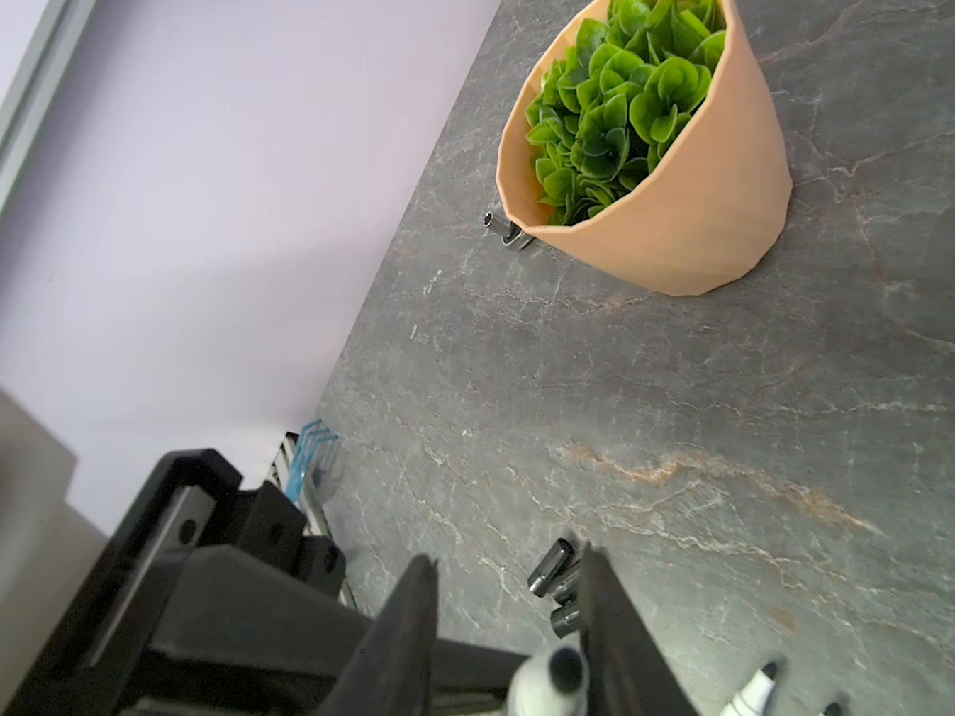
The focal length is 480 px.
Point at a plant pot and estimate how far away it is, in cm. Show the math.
Pixel: (694, 227)
Opposite edges: (501, 197), (769, 94)
Apparent size = sqrt((769 - 501)^2 + (197 - 94)^2) = 287 px
True size ≈ 13.7 cm
Depth = focal length * true size / apparent size = 480 * 13.7 / 287 = 22.9 cm
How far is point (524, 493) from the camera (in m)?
0.347
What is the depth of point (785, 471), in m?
0.232
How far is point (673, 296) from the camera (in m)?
0.301
